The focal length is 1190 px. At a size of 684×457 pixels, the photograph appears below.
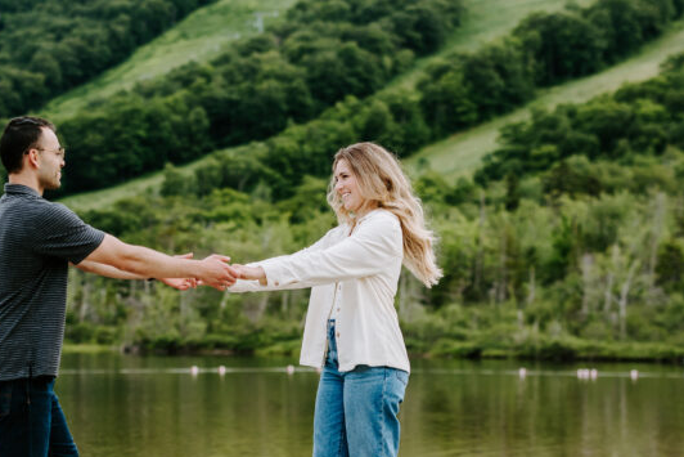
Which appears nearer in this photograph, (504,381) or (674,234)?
(504,381)

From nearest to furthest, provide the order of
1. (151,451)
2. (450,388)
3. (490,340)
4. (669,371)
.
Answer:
(151,451) → (450,388) → (669,371) → (490,340)

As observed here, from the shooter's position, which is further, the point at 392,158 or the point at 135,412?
the point at 135,412

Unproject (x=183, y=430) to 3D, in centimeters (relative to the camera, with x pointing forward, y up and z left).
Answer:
(2592, -442, 347)

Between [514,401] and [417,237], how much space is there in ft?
97.7

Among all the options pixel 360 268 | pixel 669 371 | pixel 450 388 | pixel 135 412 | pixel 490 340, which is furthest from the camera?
pixel 490 340

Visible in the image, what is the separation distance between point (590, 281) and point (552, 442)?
4931cm

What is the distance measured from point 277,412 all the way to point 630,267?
46006 millimetres

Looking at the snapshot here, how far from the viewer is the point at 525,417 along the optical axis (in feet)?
99.9

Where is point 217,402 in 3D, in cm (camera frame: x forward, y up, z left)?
(3464, -507, 362)

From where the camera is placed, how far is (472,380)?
47547 millimetres

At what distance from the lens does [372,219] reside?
7407 millimetres

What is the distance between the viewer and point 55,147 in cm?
741

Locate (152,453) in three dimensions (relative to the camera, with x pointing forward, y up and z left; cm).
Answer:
(2140, -407, 343)

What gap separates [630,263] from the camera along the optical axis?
2920 inches

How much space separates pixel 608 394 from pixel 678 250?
37.7 metres

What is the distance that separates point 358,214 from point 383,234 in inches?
18.4

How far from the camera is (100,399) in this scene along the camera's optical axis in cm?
3536

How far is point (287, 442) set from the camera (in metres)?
23.4

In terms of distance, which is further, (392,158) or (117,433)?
(117,433)

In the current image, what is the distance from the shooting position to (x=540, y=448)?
23.1 metres

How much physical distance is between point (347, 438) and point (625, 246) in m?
71.2

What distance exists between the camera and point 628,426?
92.5ft
